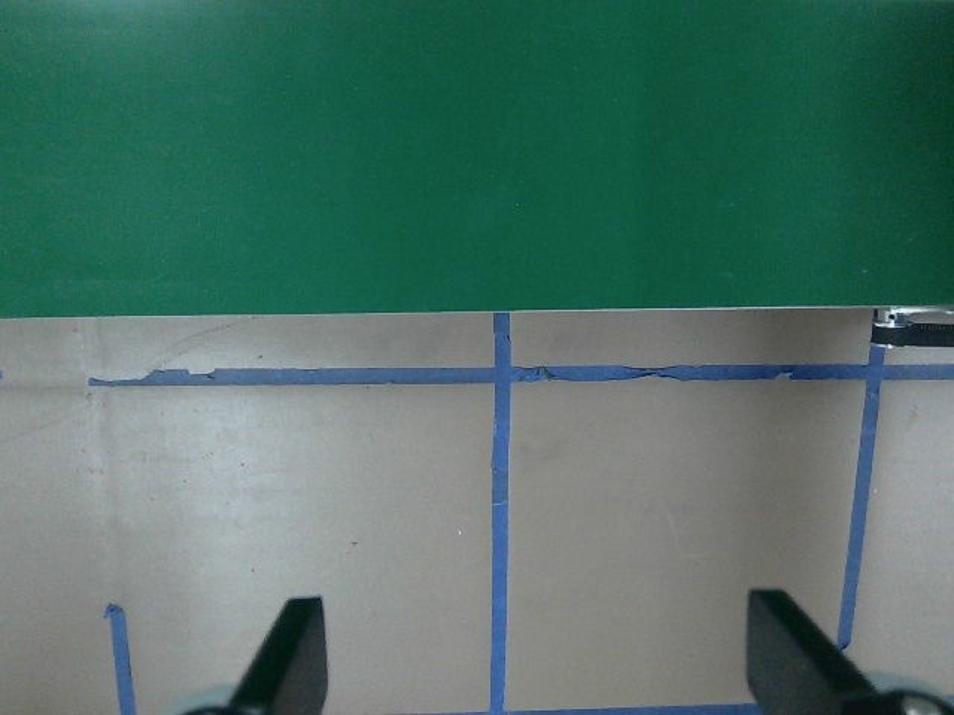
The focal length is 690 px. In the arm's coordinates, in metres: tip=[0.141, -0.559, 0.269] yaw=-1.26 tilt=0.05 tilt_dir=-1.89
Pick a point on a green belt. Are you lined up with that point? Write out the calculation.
Green belt: pixel (479, 151)
Where the gripper would land: (484, 400)
Offset right in the picture ≈ -0.003 m
Offset up in the picture ≈ 0.137 m
Picture right, in the arm's axes = (cos(yaw), sin(yaw)) = (cos(-1.26), sin(-1.26)) = (0.306, -0.952)
Picture up, in the arm's axes = (-sin(yaw), cos(yaw)) = (0.952, 0.306)
Move = offset right * picture right + offset up * picture up = -0.003 * (0.306, -0.952) + 0.137 * (0.952, 0.306) = (0.130, 0.045) m
Goal = tip + move = (0.141, -0.559) + (0.130, 0.045) = (0.271, -0.514) m
Length of the move = sqrt(0.130^2 + 0.045^2) = 0.138 m
Lined up (within 0.02 m)? 0.138 >= 0.02, so no
